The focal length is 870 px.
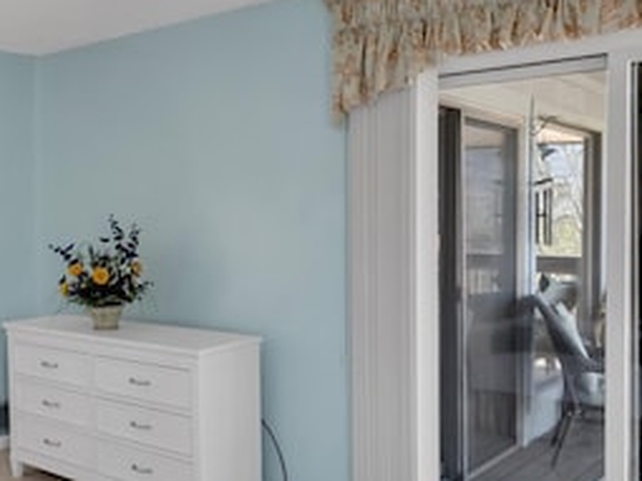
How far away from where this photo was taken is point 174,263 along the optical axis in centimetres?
443

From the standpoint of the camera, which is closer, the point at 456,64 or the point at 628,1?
the point at 628,1

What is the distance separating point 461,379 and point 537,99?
3.81 ft

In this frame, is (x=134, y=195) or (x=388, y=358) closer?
(x=388, y=358)

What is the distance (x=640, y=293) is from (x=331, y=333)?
122cm

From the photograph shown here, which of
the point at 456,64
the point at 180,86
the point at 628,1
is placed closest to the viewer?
the point at 628,1

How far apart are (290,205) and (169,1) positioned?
108 cm

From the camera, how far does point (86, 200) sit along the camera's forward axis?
188 inches

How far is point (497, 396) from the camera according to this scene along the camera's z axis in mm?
3774

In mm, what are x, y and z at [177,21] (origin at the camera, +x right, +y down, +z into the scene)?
(-711, -1098, 4238)

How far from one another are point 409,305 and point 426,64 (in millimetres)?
946

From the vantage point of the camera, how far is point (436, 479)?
12.2 feet

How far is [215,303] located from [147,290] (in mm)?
467

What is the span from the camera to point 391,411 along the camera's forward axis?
3.70 m

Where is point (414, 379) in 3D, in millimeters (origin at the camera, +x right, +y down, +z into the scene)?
(335, 523, 3619)

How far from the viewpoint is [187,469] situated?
3762 mm

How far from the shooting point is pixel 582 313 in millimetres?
3522

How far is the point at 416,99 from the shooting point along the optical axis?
3538mm

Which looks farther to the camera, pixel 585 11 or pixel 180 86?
pixel 180 86

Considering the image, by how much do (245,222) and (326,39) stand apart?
37.5 inches

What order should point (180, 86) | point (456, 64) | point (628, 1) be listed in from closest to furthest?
point (628, 1), point (456, 64), point (180, 86)

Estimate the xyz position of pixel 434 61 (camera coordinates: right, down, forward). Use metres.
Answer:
(0.42, -0.69, 3.40)

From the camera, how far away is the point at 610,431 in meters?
3.40
